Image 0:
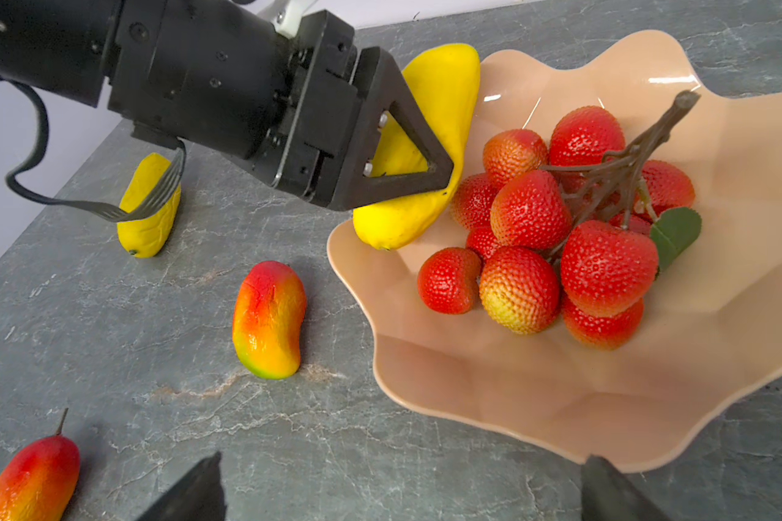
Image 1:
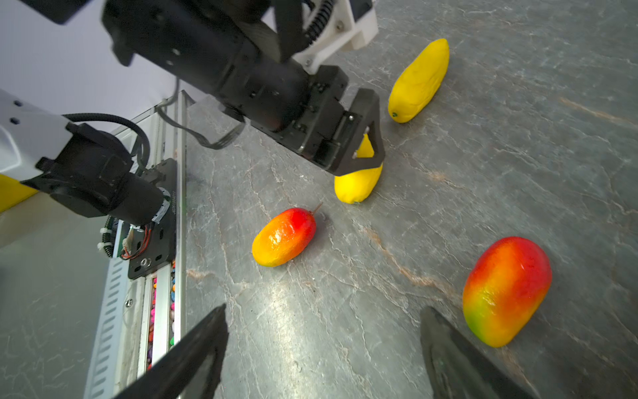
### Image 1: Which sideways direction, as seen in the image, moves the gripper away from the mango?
left

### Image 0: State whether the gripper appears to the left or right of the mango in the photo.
right

